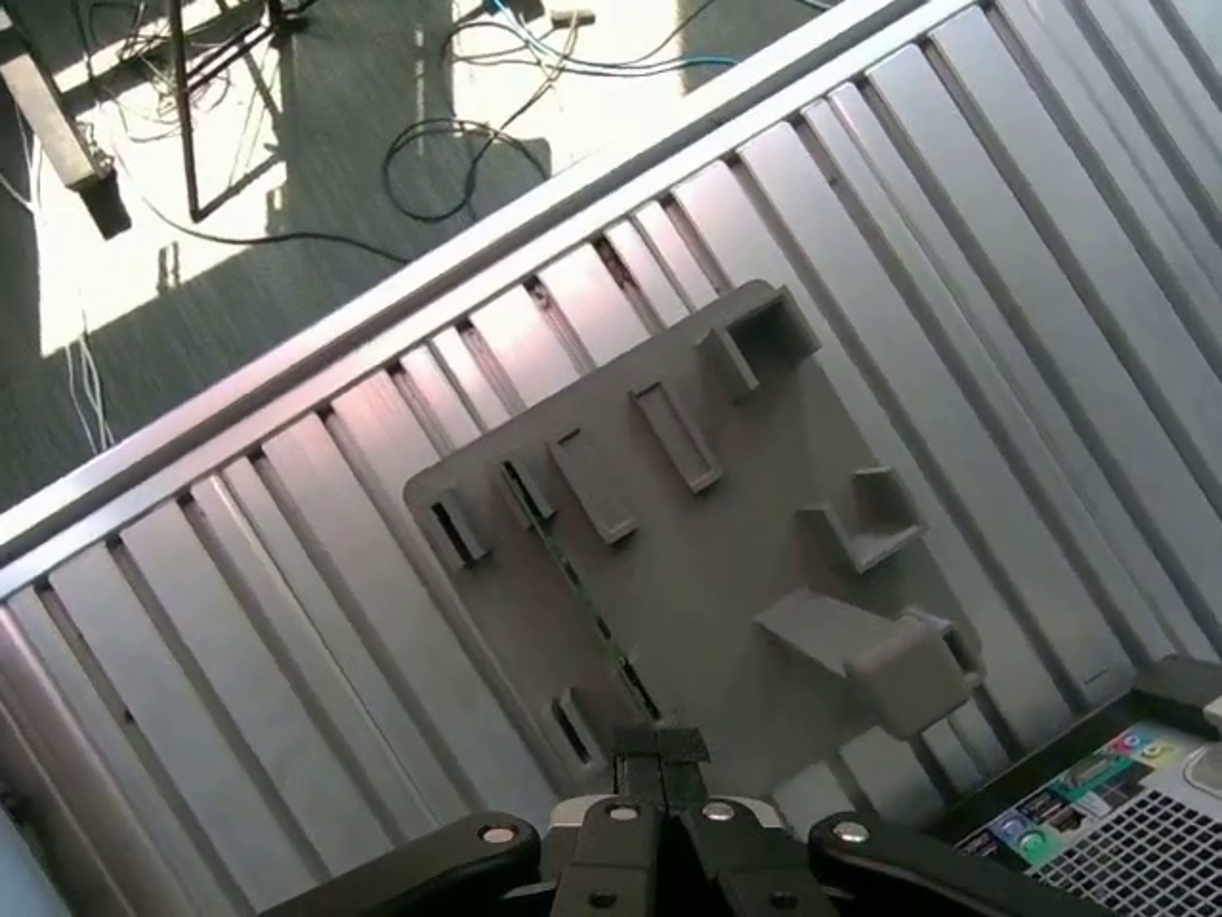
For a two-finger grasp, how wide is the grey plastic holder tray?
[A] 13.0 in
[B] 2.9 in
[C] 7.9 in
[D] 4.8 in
C
